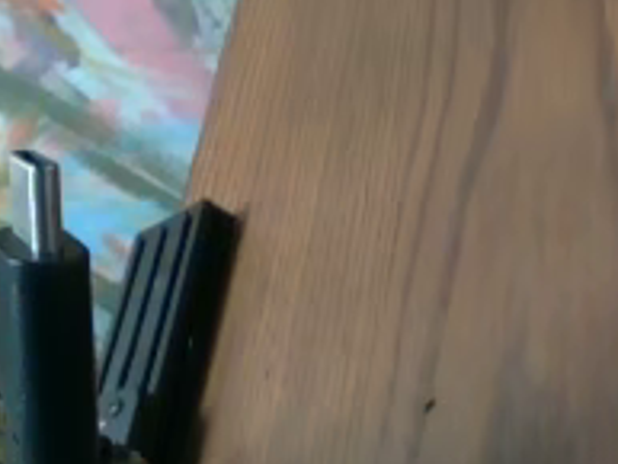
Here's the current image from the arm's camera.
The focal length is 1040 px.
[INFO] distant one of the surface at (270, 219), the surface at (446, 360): surface at (270, 219)
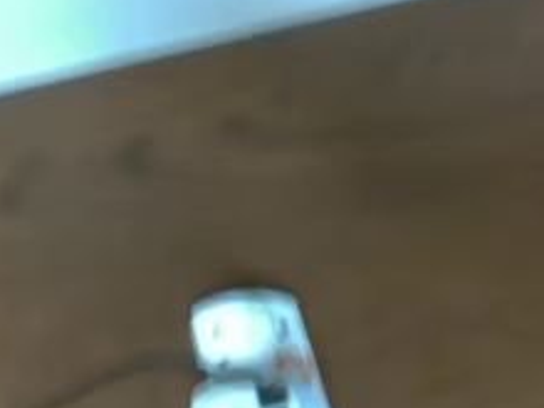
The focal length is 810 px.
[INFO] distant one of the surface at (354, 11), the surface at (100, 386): surface at (354, 11)
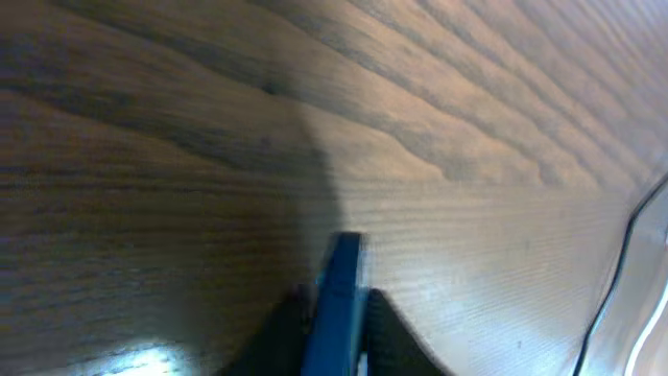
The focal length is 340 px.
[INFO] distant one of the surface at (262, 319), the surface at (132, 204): surface at (262, 319)
